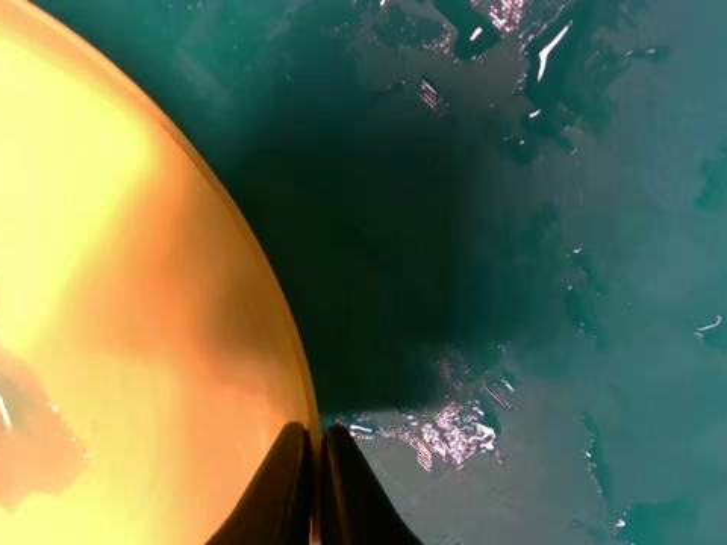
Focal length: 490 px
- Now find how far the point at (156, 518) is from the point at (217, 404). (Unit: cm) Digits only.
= 3.7
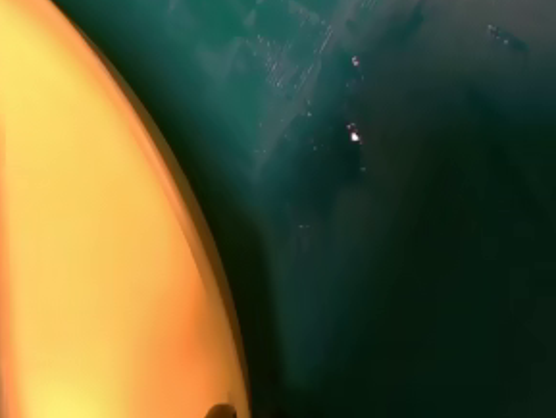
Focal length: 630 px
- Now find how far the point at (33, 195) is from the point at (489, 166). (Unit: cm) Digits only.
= 7.8
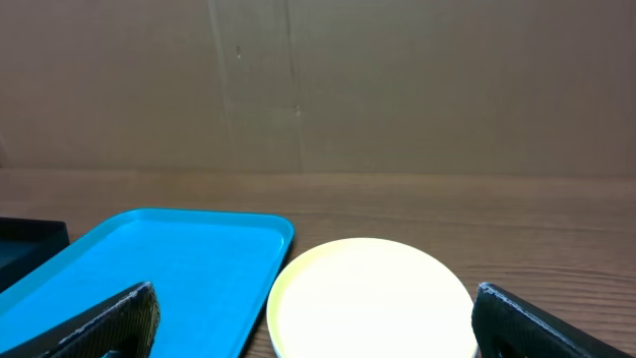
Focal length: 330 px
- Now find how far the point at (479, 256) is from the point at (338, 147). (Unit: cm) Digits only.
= 31.9
